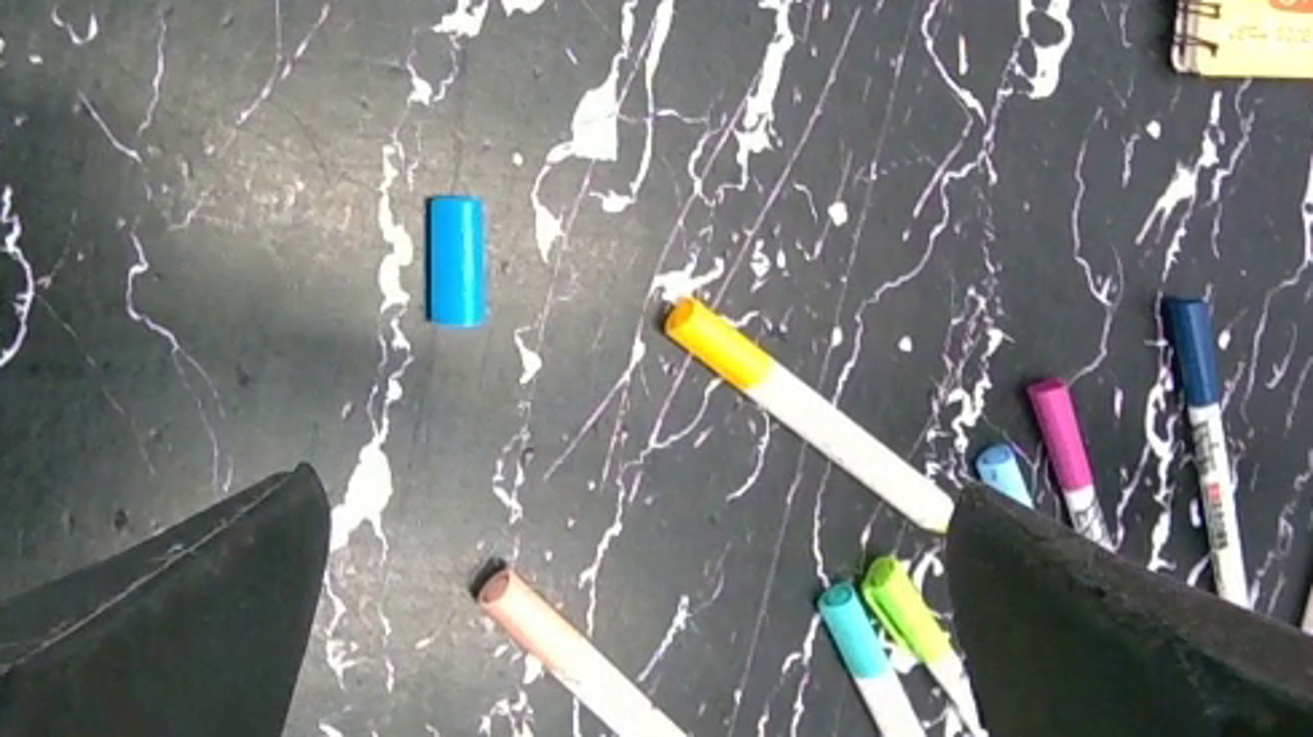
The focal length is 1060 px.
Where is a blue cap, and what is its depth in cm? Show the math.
Pixel: (456, 274)
Opposite edges: (456, 196), (456, 325)
Apparent size = 325 - 196 = 129 px
Actual size: about 3.0 cm
Depth = focal length * actual size / apparent size = 1060 * 3.0 / 129 = 24.7 cm
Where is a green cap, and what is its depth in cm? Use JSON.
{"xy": [896, 604], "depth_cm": 32.6}
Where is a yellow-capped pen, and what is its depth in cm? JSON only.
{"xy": [700, 330], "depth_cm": 28.0}
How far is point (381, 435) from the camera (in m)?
0.255
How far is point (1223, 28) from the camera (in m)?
0.350
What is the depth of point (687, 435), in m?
0.293
